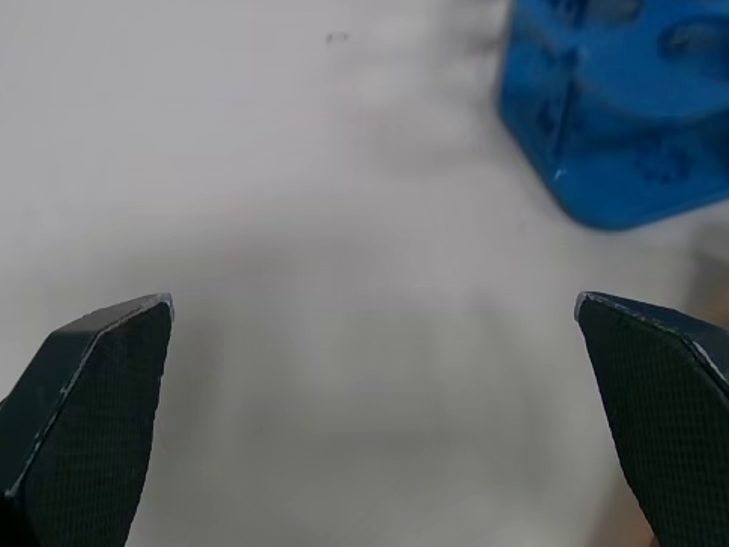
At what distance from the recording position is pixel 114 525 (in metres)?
0.073

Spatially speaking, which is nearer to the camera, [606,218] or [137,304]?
[137,304]

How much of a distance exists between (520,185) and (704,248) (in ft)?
0.175

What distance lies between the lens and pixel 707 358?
0.074 metres

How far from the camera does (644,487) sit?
0.086 m

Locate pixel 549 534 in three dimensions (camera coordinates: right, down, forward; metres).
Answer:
(0.039, 0.055, 0.128)

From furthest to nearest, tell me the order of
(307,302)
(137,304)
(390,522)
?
1. (307,302)
2. (390,522)
3. (137,304)

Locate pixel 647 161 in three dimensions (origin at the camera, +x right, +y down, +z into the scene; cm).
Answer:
(8.6, -3.4, 18.6)

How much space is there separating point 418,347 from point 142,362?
0.272ft

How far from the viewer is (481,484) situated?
5.23 inches

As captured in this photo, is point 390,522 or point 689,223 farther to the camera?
point 689,223

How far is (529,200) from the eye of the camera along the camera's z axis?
0.186 metres

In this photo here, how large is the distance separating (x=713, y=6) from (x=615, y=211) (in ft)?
0.198

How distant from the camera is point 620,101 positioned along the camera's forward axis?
15.1cm

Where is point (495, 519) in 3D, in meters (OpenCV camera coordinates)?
(0.028, 0.053, 0.130)

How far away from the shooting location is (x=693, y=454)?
2.92 inches

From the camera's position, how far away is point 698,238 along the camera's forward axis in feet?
0.572

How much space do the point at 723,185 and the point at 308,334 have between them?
0.129 meters

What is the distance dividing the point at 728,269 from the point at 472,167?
0.252 ft

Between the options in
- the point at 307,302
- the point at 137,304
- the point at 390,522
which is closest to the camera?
the point at 137,304

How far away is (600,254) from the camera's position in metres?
0.173

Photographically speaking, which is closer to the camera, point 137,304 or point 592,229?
point 137,304
